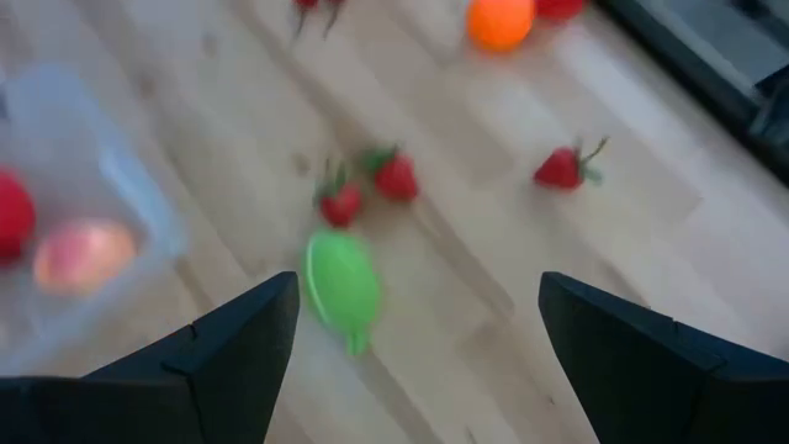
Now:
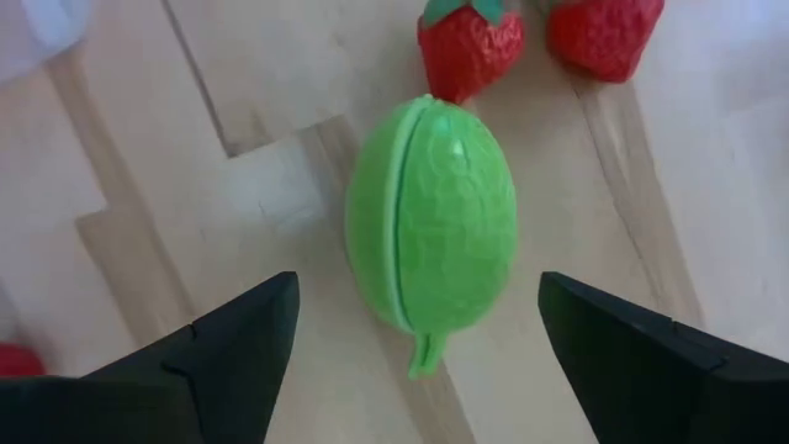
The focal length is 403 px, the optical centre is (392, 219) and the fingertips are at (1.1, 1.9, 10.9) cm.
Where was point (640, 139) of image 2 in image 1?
[440, 219]
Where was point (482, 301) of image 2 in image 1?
[369, 313]
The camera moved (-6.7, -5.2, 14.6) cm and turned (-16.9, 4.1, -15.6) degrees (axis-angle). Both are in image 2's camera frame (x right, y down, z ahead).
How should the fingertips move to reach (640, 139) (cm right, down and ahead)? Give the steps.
In image 1: (440, 219)
Lens distortion: small
Corrected for the turn = (440, 219) rotated by (16.9, -4.1, 15.6) degrees = (427, 108)
Disparity in x = 427 − 640 = -213 px
Pixels from centre = 427 − 392 = 35 px
Depth = (focal length × move right − pixels from centre × move ahead) ÷ disparity = (403 × (-6.7) − 35 × 14.6) ÷ (-213) = (-2700.1 − 511) ÷ (-213) = -3211.1 ÷ (-213) = 15.1 cm
Right of the camera = (x − centre x) × depth ÷ focal length = (640 − 392) × 15.1 ÷ 403 = 9.3 cm
Down from the camera = (y − centre y) × depth ÷ focal length = (139 − 219) × 15.1 ÷ 403 = -3.0 cm
Offset = (right, down, depth) − fingertips = (9.3, -3.0, 15.1) − (1.1, 1.9, 10.9) = (8.2, -4.9, 4.2) cm
Would the fingertips close on that exact spot? no
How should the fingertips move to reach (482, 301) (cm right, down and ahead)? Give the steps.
In image 1: (369, 313)
Lens distortion: small
Corrected for the turn = (369, 313) rotated by (16.9, -4.1, 15.6) degrees = (333, 181)
Disparity in x = 333 − 482 = -149 px
Pixels from centre = 333 − 392 = -59 px
Depth = (focal length × move right − pixels from centre × move ahead) ÷ disparity = (403 × (-6.7) − (-59) × 14.6) ÷ (-149) = (-2700.1 − (-861.4)) ÷ (-149) = -1838.7 ÷ (-149) = 12.3 cm
Right of the camera = (x − centre x) × depth ÷ focal length = (482 − 392) × 12.3 ÷ 403 = 2.7 cm
Down from the camera = (y − centre y) × depth ÷ focal length = (301 − 219) × 12.3 ÷ 403 = 2.5 cm
Offset = (right, down, depth) − fingertips = (2.7, 2.5, 12.3) − (1.1, 1.9, 10.9) = (1.6, 0.6, 1.4) cm
Would the fingertips close on that exact spot? maybe
